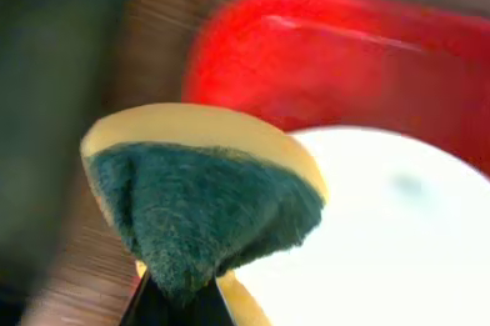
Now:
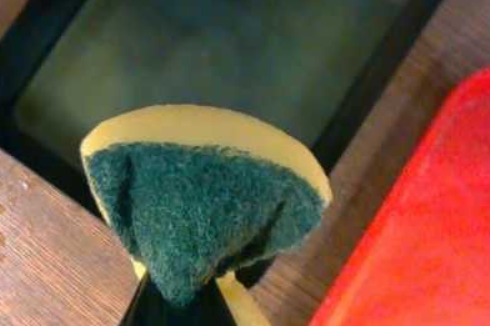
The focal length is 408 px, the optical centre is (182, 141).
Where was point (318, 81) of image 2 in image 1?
[74, 73]
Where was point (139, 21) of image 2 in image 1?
out of view
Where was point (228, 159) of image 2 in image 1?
moved
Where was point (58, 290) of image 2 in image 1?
out of view
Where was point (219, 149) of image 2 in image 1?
moved
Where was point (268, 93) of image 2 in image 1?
[26, 102]
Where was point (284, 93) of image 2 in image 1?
[43, 97]
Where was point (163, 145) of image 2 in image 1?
moved
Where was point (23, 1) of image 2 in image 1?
out of view
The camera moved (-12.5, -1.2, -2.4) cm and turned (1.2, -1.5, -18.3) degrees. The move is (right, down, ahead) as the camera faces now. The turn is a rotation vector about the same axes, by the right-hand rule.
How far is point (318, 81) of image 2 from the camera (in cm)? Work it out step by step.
Match in image 1: (74, 73)
Lens distortion: small
Without the rotation = (74, 73) rotated by (-1.2, 1.5, 18.3) degrees = (111, 54)
Shift in x = 111 - 318 = -207 px
Pixels from centre = 111 - 182 = -71 px
Depth = (focal length * move right - pixels from centre * move ahead) / shift = (408 * (-12.5) - (-71) * (-2.4)) / (-207) = (-5100 - 170.4) / (-207) = -5270.4 / (-207) = 25.5 cm
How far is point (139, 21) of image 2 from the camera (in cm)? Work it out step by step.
Match in image 1: out of view, so can't triangulate
Estimated depth ~ 26.4 cm
